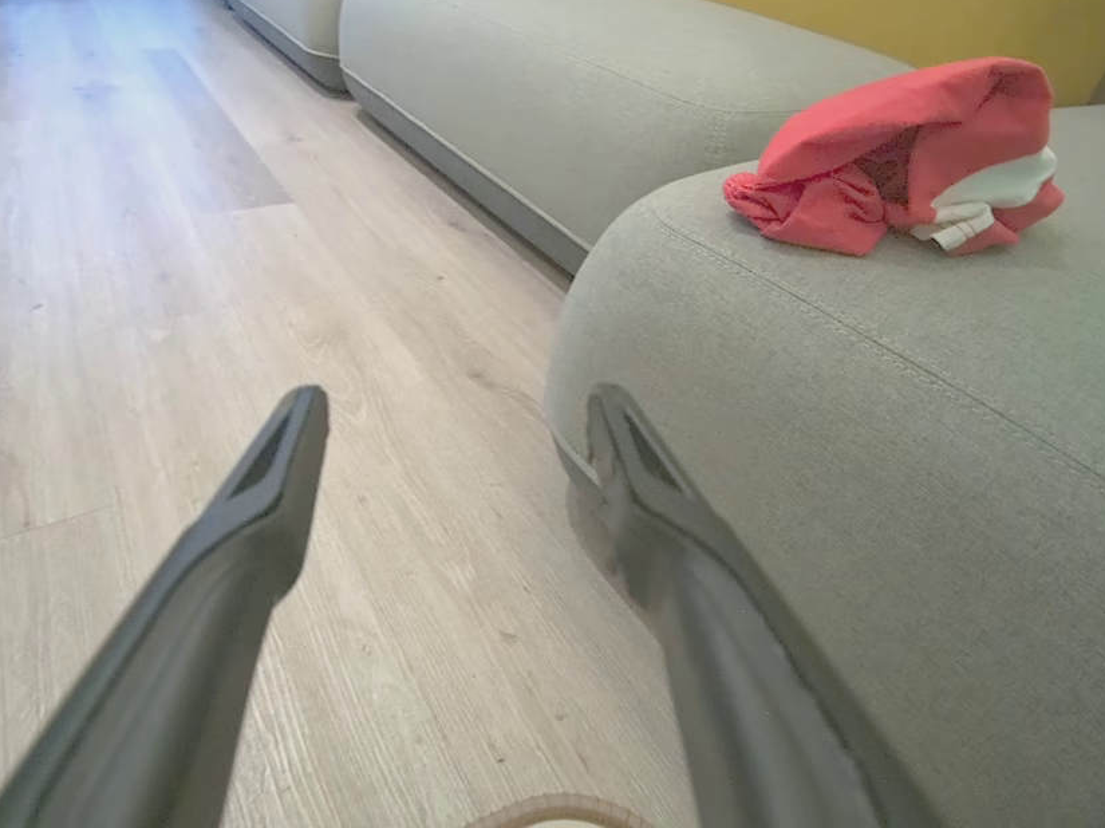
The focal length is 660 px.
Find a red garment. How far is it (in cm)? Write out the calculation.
Position in the image: (892, 140)
Edge pixels: (862, 86), (926, 225)
Size in the image = √((926 − 862)² + (225 − 86)²) = 153 px
Physical size ≈ 9.4 cm
Depth = focal length × physical size / size in the image = 660 × 9.4 / 153 = 40.5 cm
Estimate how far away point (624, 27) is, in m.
0.948
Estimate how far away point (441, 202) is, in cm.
126.2
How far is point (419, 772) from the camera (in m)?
0.468
